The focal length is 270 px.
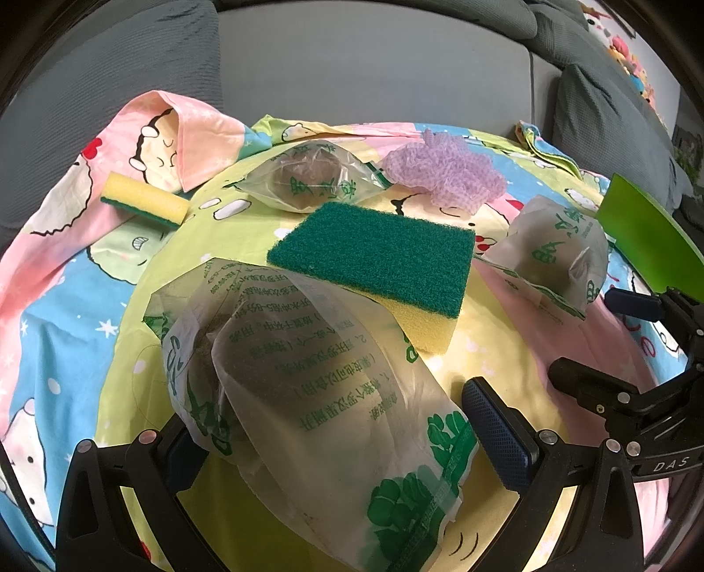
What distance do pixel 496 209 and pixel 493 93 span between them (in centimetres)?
48.1

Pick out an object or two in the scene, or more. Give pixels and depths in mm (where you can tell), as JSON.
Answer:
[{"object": "purple mesh puff", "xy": [445, 175]}, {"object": "bed sheet", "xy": [66, 308]}, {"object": "smaller sponge", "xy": [141, 203], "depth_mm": 182}]

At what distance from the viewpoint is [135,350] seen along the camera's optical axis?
0.120m

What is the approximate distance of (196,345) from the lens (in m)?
0.067

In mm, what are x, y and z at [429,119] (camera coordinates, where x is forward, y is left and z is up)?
(454, -169, 377)

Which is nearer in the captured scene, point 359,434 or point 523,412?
point 359,434

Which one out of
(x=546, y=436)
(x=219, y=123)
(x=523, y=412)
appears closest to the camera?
(x=546, y=436)

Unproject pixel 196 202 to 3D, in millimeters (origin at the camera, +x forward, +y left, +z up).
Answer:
(256, 171, 111)

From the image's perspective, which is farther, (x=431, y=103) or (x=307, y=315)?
(x=431, y=103)

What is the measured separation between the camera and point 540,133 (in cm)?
48.0

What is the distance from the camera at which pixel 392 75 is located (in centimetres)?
39.2

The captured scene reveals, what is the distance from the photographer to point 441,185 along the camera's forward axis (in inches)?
7.33

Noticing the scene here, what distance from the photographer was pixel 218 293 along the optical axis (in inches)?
3.02

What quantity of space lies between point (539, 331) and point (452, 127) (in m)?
0.508

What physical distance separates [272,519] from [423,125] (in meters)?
0.591

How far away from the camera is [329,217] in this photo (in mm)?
147

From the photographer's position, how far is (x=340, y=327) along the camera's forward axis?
78 mm

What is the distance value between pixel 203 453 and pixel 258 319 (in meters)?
0.055
